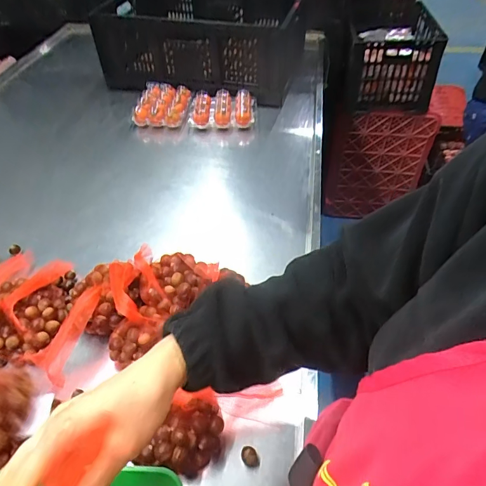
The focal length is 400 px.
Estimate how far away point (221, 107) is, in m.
1.107
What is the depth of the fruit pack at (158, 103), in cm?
114.6
